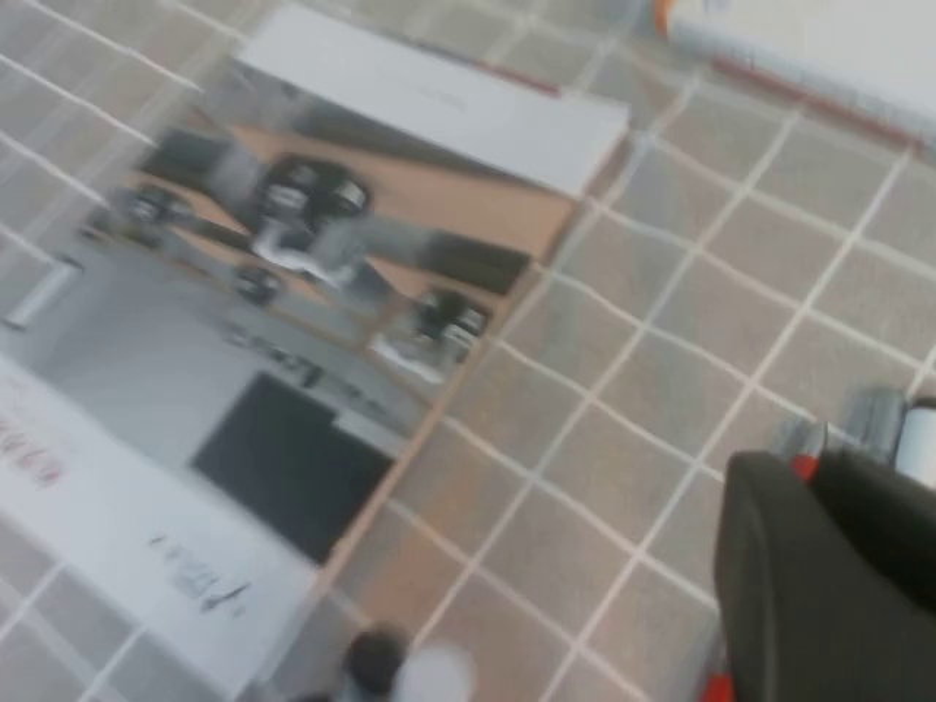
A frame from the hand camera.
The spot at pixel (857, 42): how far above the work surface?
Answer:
1.1 inches
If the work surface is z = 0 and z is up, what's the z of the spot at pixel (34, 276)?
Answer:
0.0 inches
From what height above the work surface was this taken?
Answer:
12.6 inches
